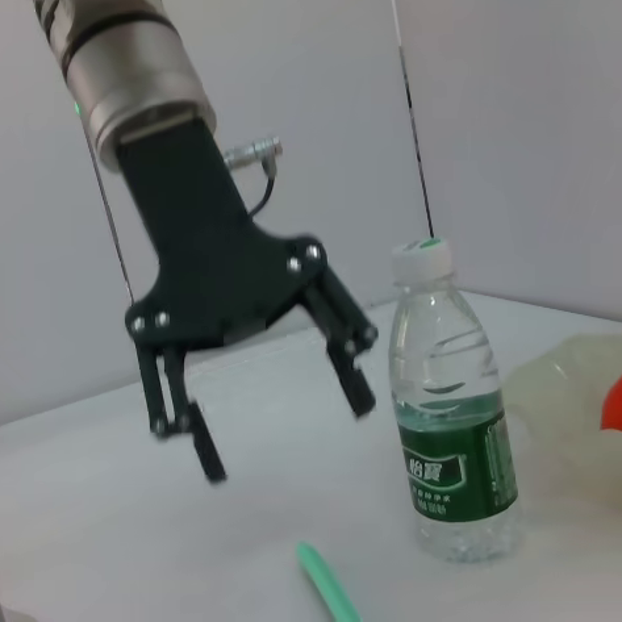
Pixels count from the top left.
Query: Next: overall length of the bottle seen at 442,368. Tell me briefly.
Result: Somewhere around 17.8 centimeters.
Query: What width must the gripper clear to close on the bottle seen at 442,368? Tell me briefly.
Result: Around 5.7 centimeters, I'd say.
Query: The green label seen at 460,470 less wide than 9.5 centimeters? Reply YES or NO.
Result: YES.
